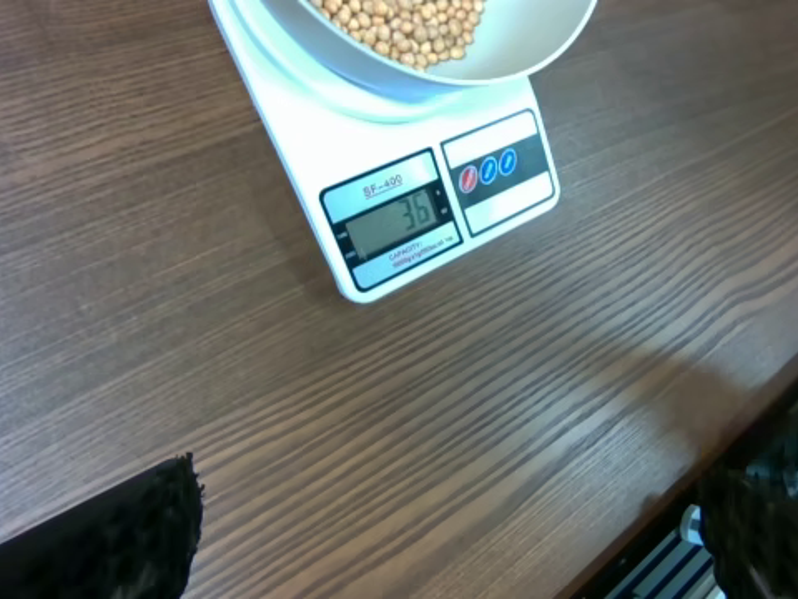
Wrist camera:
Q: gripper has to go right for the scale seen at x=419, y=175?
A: no
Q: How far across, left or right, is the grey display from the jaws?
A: left: 30 millimeters
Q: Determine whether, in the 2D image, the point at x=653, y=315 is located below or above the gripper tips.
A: above
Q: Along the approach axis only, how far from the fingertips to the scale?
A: 213 millimeters
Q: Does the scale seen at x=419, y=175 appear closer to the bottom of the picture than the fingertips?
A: no
